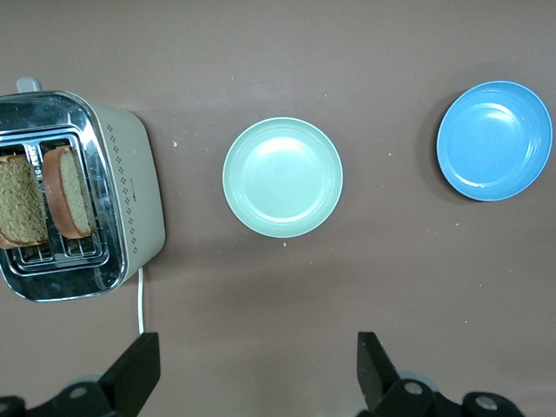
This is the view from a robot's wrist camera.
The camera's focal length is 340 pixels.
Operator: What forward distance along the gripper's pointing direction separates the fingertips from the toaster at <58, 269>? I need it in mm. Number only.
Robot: 239
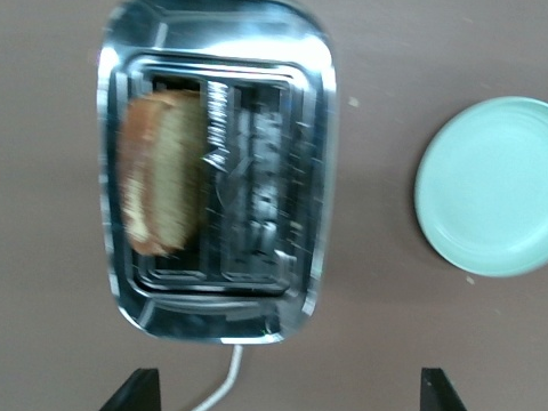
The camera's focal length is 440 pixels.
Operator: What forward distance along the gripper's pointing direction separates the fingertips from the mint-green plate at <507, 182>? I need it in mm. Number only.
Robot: 339
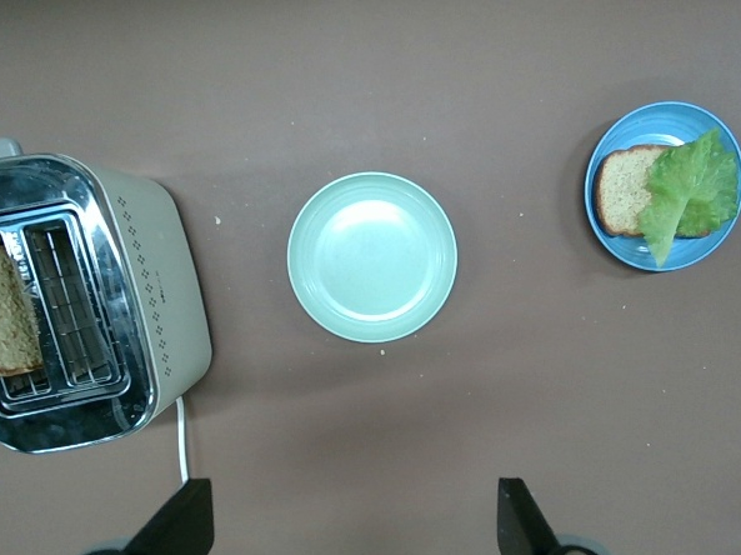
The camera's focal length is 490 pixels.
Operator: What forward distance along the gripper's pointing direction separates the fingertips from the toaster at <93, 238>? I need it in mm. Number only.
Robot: 238
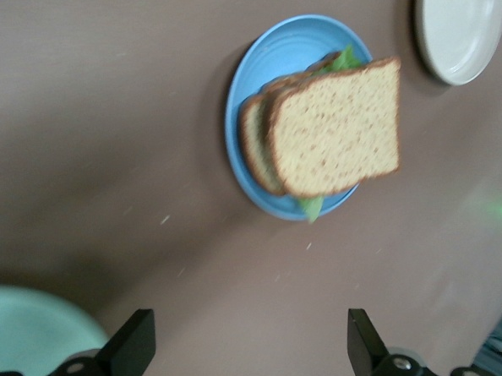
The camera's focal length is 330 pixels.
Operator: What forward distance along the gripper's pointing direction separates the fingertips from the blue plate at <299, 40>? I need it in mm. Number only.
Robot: 174
